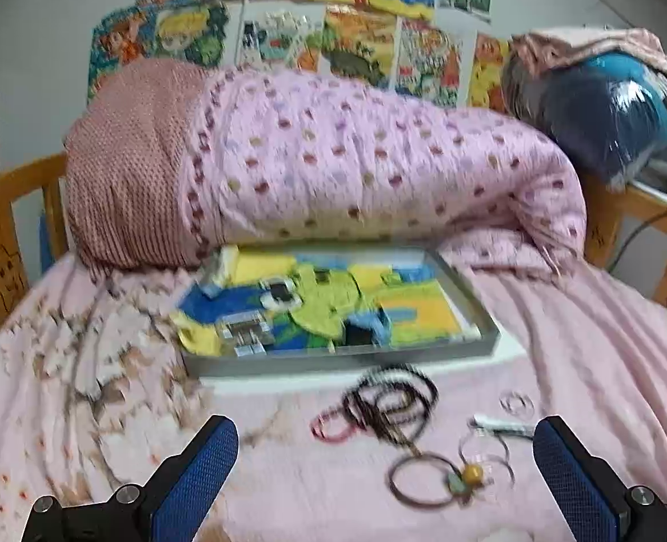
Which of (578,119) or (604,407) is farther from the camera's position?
(578,119)

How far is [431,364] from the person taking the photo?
1.189 ft

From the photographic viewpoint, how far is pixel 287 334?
15.79 inches

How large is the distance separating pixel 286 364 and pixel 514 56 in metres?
0.925

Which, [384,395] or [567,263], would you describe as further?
[567,263]

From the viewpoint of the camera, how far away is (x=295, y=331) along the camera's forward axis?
40.4 centimetres

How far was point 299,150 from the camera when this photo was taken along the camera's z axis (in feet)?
1.604

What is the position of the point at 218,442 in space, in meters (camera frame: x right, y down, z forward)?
(-0.036, 0.050, 0.092)

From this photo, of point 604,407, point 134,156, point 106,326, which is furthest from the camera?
point 134,156

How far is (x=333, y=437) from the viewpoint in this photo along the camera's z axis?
27.0cm

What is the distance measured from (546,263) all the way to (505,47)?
1.157m

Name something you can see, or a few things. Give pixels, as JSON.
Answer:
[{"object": "thin red band", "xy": [332, 428]}]

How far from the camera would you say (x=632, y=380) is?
0.975 ft

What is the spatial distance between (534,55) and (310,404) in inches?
32.97

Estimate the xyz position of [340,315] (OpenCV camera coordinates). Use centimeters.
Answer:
(0.8, 5.6, 43.7)

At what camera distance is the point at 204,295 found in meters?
0.431

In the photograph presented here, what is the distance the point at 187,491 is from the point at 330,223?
458 mm

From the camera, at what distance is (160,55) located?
900 mm
